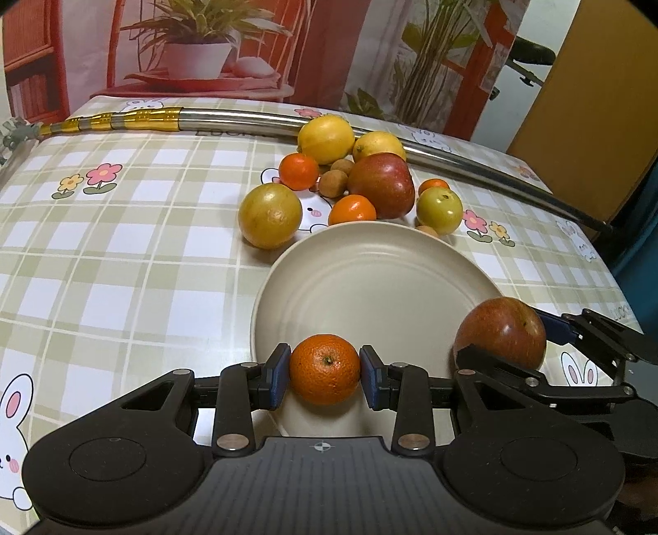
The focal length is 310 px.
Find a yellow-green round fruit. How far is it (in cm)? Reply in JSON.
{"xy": [270, 210], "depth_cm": 20.3}
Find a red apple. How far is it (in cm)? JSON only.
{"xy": [503, 326], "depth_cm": 15.5}
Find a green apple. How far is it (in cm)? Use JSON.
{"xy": [439, 208], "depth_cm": 26.2}
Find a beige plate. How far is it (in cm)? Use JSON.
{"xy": [387, 287], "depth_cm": 22.6}
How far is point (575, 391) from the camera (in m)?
0.10
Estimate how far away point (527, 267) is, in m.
0.30
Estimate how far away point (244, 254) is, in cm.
22.2
